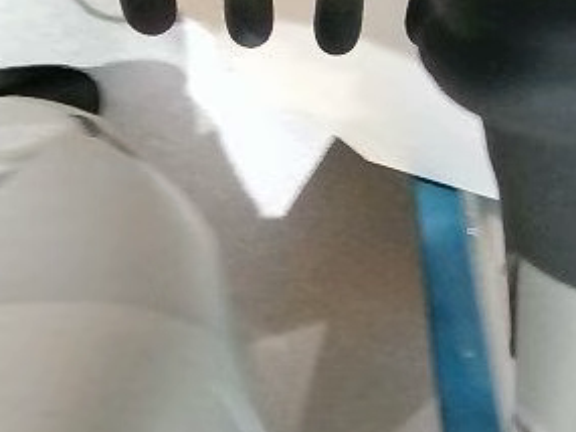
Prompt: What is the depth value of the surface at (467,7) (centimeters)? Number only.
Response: 6.1

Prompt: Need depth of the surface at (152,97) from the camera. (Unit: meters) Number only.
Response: 0.617

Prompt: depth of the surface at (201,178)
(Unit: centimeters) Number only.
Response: 65.4

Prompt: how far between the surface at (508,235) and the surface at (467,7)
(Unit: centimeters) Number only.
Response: 3.1

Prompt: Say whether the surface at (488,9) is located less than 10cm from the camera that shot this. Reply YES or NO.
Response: YES

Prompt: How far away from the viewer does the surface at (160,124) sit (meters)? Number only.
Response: 0.626

